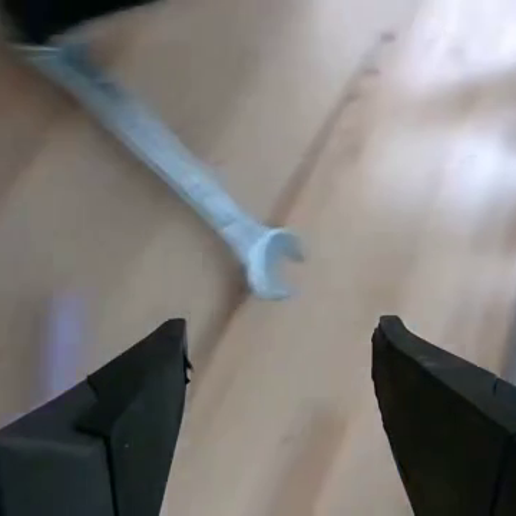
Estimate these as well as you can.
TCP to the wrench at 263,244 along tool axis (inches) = 3.1
